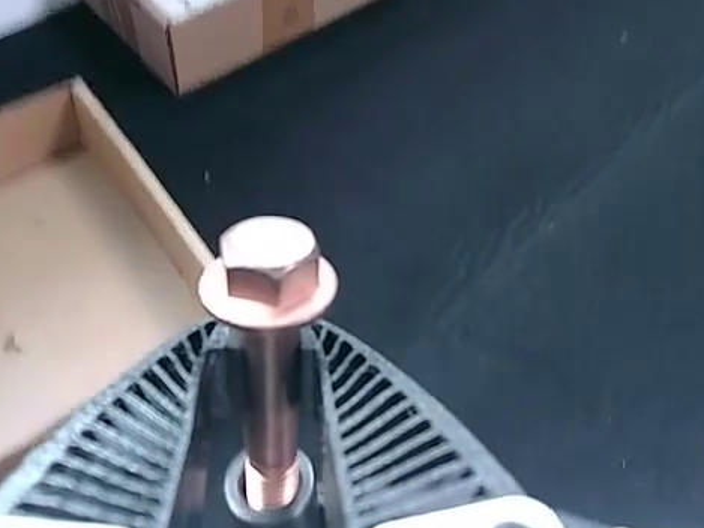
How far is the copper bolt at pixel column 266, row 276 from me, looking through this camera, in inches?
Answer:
4.3 inches
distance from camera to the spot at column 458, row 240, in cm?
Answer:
40.8 centimetres
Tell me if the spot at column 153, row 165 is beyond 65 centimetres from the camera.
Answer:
no
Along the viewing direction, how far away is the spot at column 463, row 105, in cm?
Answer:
47.3 centimetres
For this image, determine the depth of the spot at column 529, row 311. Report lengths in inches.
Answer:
15.3 inches
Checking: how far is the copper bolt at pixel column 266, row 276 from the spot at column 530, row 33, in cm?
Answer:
48.1 centimetres
